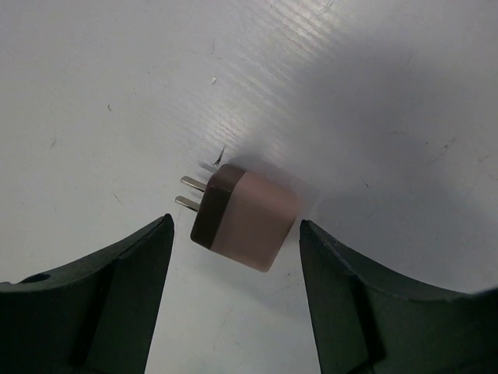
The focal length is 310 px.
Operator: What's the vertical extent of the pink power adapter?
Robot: 2.6 cm.
